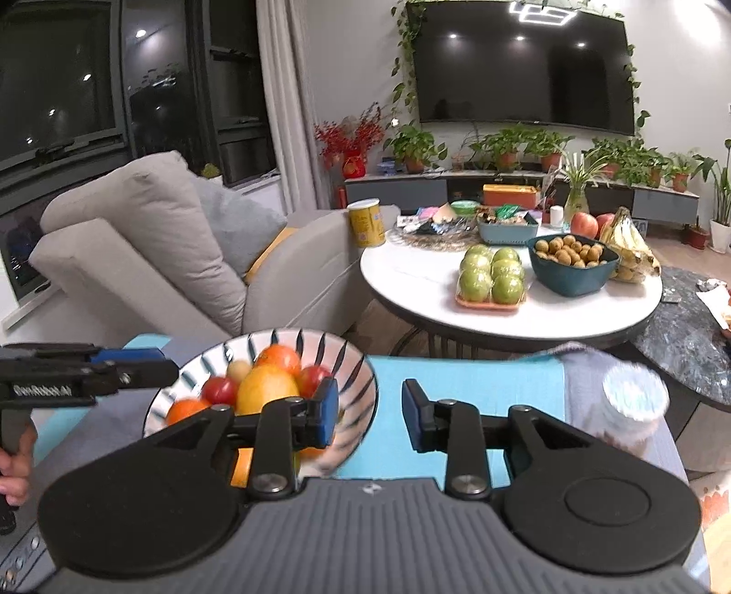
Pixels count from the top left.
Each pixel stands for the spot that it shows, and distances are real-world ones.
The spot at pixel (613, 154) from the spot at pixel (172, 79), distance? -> About 2765 mm
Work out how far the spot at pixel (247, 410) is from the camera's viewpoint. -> About 208 mm
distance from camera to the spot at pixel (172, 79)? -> About 1243 mm
